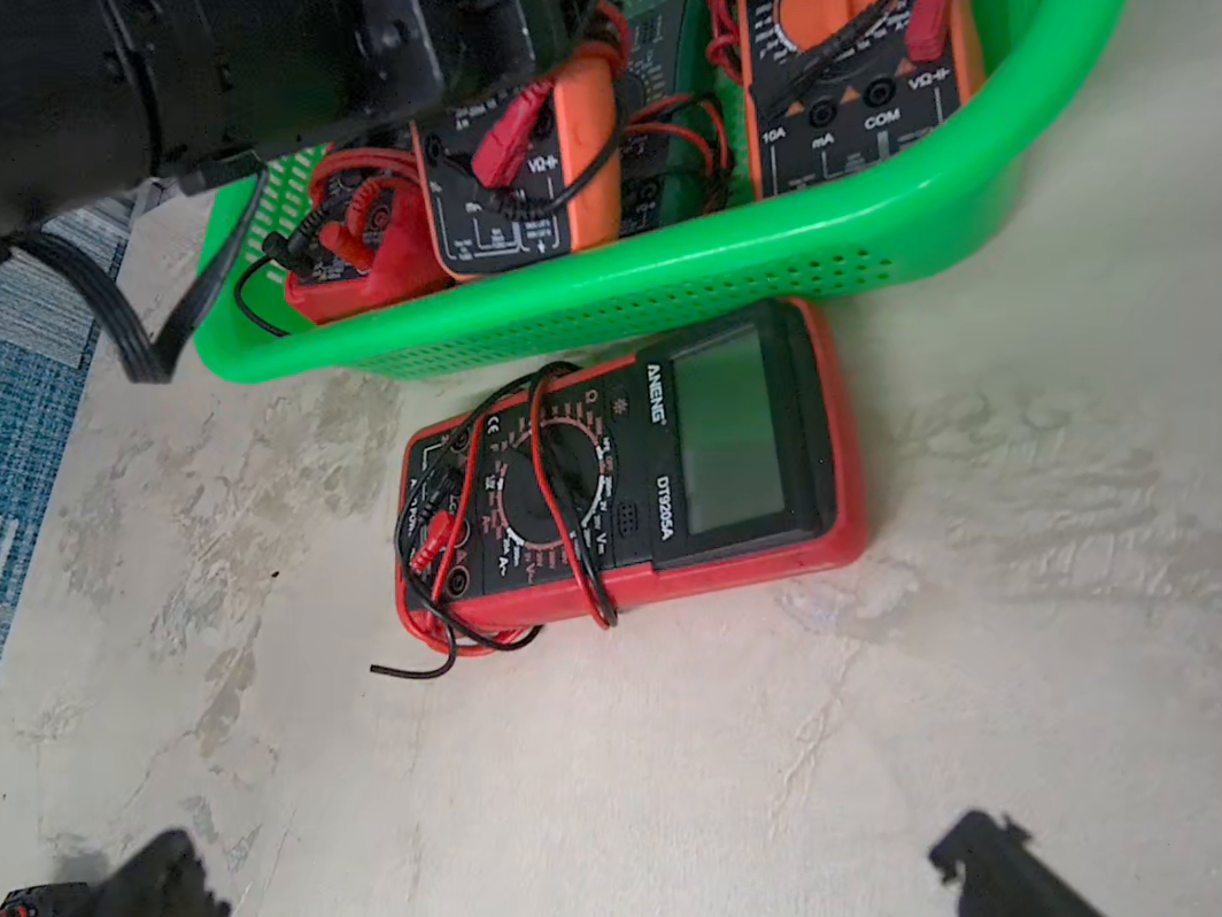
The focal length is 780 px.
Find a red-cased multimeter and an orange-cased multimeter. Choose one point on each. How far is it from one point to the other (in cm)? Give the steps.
Red-cased multimeter: pixel (624, 484), depth ≈ 27.7 cm
Orange-cased multimeter: pixel (534, 180), depth ≈ 25.3 cm
Offset in the image plane ≈ 9.8 cm
Depth offset = 27.7 - 25.3 = 2.4 cm
Distance = √(offset in the image plane² + depth offset²) = √(9.8² + 2.4²) = 10.1 cm
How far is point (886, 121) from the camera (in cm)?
25.7
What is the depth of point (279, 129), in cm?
19.1
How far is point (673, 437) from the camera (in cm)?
26.9
